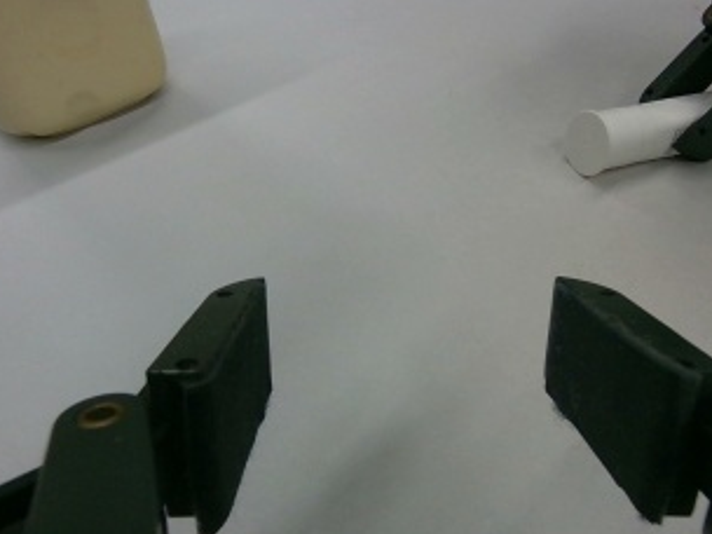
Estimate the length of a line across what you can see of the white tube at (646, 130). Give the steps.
True size ≈ 2.4 cm
Opposite edges: (642, 104), (651, 160)
Size in the image = √((651 − 642)² + (160 − 104)²) = 57 px
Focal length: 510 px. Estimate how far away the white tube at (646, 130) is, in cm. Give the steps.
Depth = focal length × true size ÷ size in the image = 510 × 2.4 ÷ 57 = 21.5 cm
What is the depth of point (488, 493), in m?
0.13
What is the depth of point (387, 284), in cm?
18.1
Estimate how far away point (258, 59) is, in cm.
28.7
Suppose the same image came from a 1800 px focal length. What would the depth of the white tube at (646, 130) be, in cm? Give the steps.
Depth = focal length × true size ÷ size in the image = 1800 × 2.4 ÷ 57 = 75.8 cm
